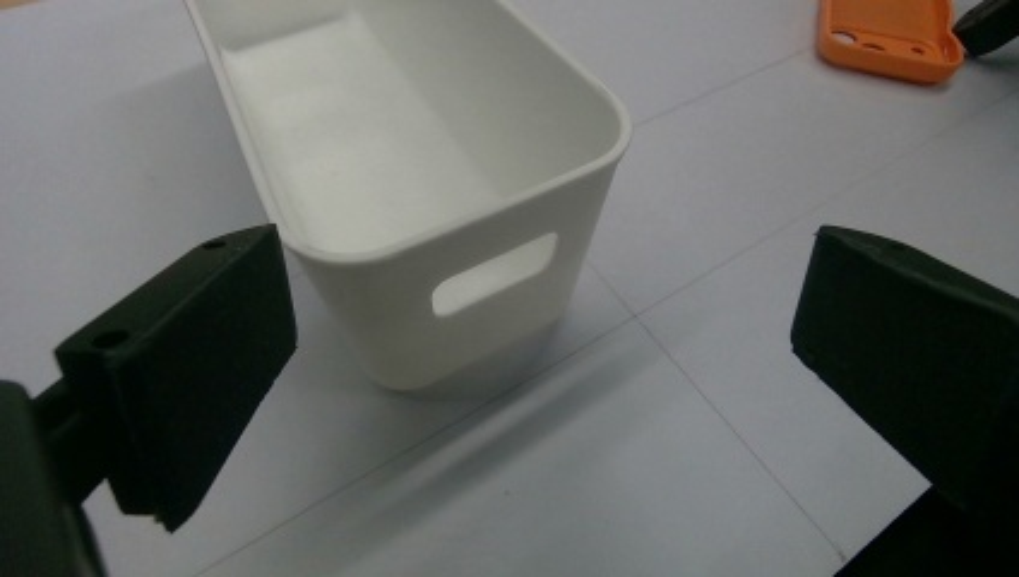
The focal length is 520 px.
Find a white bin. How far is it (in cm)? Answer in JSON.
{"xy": [433, 135], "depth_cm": 27.0}
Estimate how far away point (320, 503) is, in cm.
17.4
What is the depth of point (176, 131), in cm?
27.5
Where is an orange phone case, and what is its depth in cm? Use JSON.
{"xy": [883, 37], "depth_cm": 32.7}
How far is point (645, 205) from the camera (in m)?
0.250
